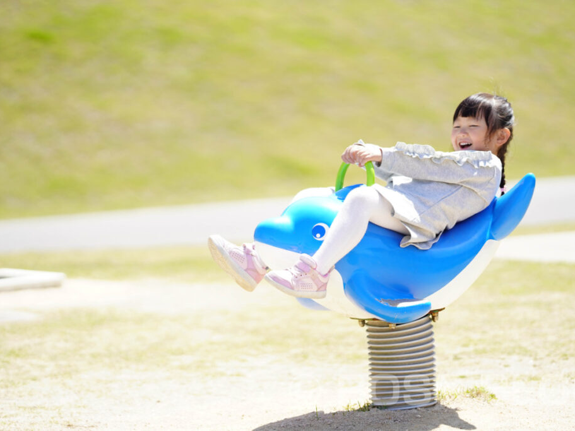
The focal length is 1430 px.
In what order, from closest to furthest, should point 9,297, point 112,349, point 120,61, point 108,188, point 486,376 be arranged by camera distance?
point 486,376, point 112,349, point 9,297, point 108,188, point 120,61

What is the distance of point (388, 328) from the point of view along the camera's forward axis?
6796mm

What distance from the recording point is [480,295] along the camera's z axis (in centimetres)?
1375

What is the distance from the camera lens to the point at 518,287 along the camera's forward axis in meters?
14.2

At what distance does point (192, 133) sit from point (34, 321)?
31982mm

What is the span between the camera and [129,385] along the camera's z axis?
29.3 ft

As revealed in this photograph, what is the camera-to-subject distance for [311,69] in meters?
50.9

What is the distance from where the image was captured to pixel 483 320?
38.6 ft

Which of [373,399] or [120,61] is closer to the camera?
[373,399]

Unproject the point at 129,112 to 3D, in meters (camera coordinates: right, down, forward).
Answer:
(-4.90, -3.20, 44.61)

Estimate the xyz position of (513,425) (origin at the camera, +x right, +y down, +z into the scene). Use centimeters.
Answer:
(104, 97, 662)

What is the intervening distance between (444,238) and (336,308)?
59 centimetres

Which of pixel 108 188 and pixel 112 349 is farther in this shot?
pixel 108 188

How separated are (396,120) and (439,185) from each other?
41.7 m

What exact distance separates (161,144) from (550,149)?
13.6 metres

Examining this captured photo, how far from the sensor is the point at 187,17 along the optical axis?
52.9 m

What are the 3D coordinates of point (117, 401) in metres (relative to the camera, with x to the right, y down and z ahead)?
(-0.98, 1.07, 8.25)

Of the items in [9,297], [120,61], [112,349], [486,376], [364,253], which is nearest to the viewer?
[364,253]

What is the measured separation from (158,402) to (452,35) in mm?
52070

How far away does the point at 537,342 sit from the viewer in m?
10.2

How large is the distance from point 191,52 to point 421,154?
44.5 metres

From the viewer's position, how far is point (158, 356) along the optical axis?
10283 millimetres

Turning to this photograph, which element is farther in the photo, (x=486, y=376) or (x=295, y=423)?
(x=486, y=376)
